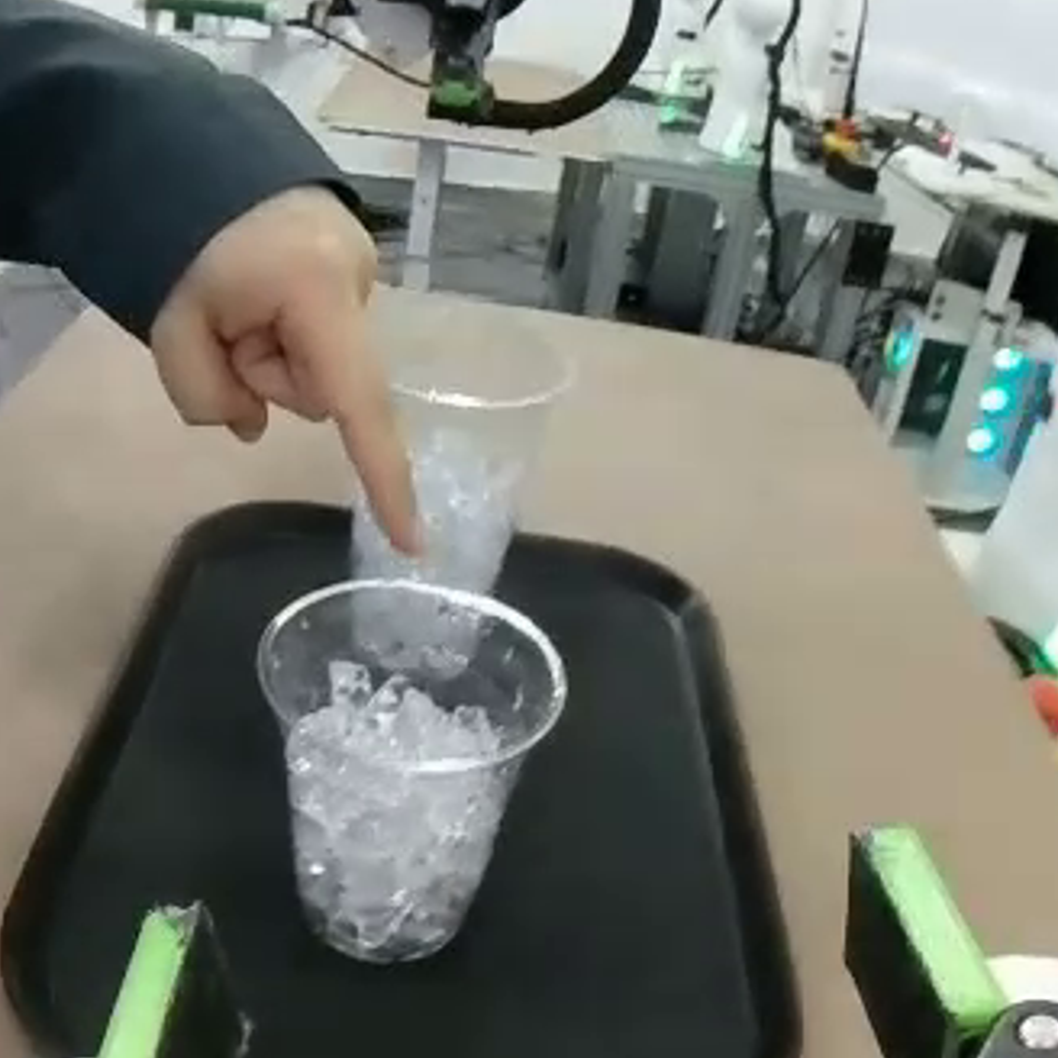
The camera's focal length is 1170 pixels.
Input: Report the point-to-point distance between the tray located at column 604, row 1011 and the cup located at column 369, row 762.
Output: 134mm.
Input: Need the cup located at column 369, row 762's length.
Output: 118mm.
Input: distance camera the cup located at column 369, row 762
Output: 315mm.
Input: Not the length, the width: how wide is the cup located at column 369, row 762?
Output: 76mm.
